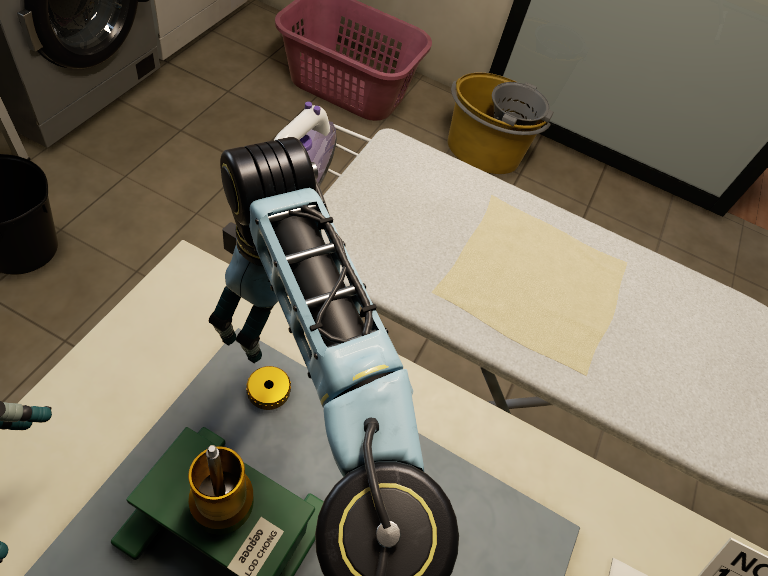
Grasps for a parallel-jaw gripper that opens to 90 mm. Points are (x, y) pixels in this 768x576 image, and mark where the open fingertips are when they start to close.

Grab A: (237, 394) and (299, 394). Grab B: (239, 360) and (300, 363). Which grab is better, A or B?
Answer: A

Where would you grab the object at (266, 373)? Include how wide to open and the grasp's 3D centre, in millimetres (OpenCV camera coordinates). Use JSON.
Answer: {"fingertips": [[239, 390], [297, 389]], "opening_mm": 81, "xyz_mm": [-163, 144, 860]}

